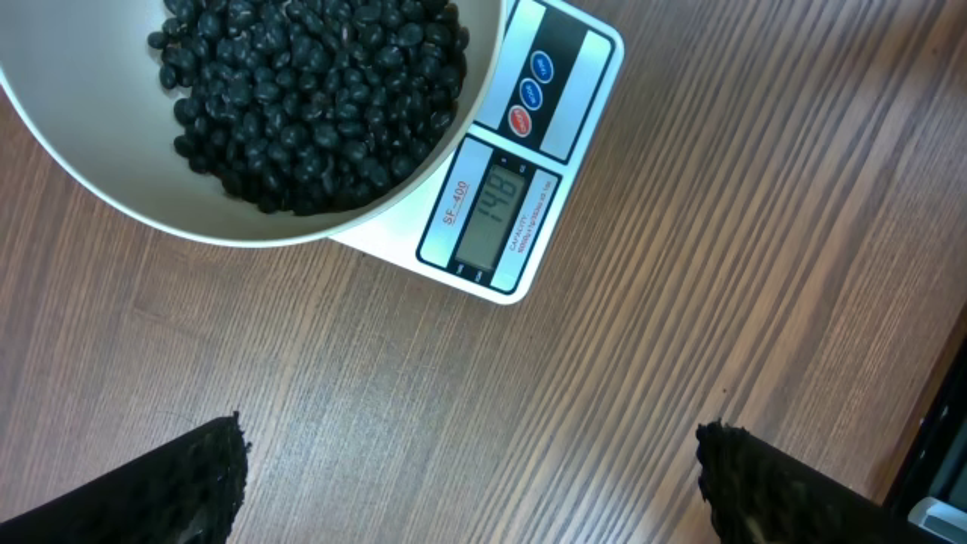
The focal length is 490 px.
Q: Does pointing the jaws straight at the bowl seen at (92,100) require an upward or a downward shift in the gripper camera image?
A: Up
Q: Find the left/right offset of the bowl relative to the tips of the gripper.
A: 14.6 cm left
Q: Work out how far the gripper fingertips are from the scale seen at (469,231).
A: Roughly 16.6 cm
Q: How much further along its pointing direction must the tool tip go to reach the level of the bowl?
A: Roughly 12.1 cm
